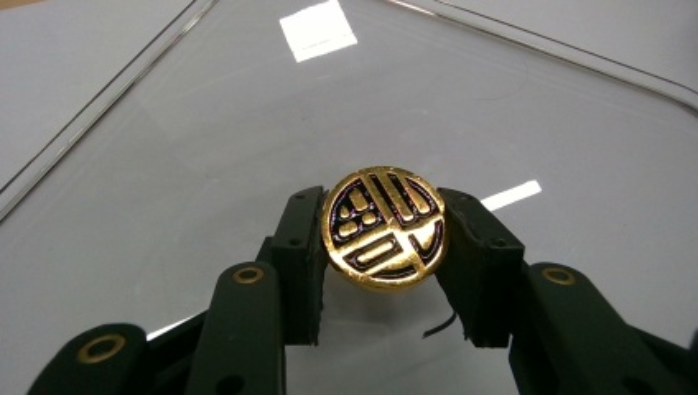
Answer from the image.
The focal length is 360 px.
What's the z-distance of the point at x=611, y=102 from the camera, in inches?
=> 6.1 inches.
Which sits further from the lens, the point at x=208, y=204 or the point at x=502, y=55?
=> The point at x=502, y=55.
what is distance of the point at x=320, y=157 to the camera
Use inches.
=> 5.6 inches.
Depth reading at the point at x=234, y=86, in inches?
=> 6.1 inches.
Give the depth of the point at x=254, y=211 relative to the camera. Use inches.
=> 5.2 inches.
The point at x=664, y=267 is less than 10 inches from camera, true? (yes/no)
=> Yes.
